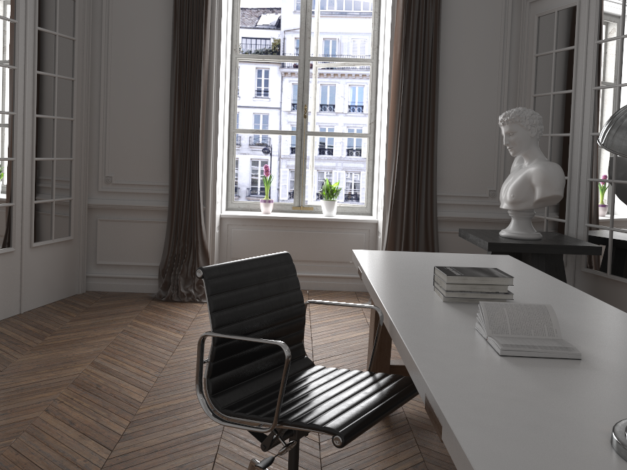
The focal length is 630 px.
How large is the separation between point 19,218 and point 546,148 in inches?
163

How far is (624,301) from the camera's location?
4383 millimetres

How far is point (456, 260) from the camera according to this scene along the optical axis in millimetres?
3407

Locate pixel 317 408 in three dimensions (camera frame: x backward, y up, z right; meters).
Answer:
(-1.91, -0.51, 0.01)

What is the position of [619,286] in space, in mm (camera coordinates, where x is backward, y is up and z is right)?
(-4419, -350, 2094)

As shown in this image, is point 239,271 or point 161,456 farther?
point 161,456

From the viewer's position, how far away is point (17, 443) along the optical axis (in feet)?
9.09

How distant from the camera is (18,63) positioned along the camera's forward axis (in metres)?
4.45

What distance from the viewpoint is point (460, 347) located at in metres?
1.88

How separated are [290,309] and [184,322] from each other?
2.61 metres

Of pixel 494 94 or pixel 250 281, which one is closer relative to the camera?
pixel 250 281

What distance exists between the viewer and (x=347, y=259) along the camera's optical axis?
19.7 feet

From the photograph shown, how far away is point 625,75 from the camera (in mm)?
4288

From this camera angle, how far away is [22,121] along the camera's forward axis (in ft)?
15.0

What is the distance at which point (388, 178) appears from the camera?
546 cm

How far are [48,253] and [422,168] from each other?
3163 millimetres

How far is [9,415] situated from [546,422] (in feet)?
8.48

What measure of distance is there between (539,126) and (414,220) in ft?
4.65

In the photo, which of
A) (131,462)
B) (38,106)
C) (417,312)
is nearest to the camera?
(417,312)

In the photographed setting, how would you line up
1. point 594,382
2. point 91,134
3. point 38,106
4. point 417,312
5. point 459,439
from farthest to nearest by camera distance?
point 91,134 → point 38,106 → point 417,312 → point 594,382 → point 459,439

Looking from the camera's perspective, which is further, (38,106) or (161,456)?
(38,106)

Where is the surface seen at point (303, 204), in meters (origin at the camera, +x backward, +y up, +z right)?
(-6.23, 0.30, -0.10)

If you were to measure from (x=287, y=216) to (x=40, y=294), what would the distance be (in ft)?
7.28
